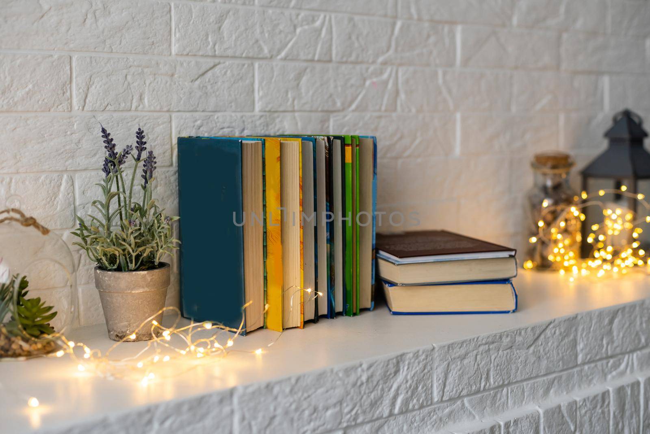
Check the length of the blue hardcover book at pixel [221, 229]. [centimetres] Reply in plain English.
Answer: I make the blue hardcover book at pixel [221, 229] about 20.0 centimetres.
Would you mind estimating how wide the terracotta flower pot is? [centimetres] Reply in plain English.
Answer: Best guess: 8.3 centimetres.
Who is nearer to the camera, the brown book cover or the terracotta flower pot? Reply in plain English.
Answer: That would be the terracotta flower pot.
